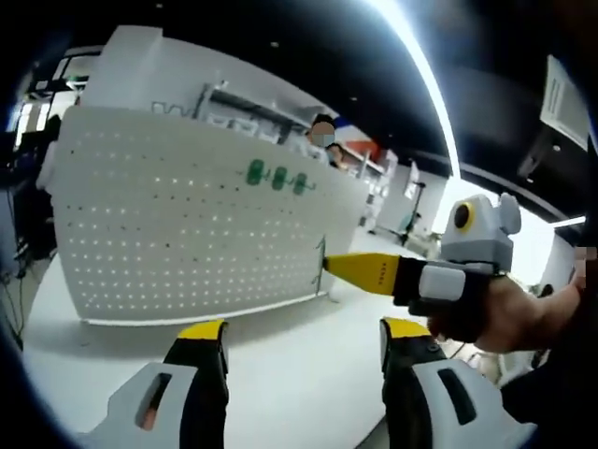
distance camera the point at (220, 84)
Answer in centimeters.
Approximately 162.9 cm.
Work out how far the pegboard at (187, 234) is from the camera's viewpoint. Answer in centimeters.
Approximately 28.0 cm.
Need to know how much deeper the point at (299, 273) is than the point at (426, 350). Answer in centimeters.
Approximately 43.7 cm.
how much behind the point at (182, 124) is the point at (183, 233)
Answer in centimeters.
Approximately 6.5 cm.
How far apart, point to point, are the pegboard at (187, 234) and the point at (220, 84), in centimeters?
Approximately 220.6 cm.
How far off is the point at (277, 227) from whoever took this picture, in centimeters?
Approximately 39.6 cm.
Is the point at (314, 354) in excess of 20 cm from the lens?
Yes.
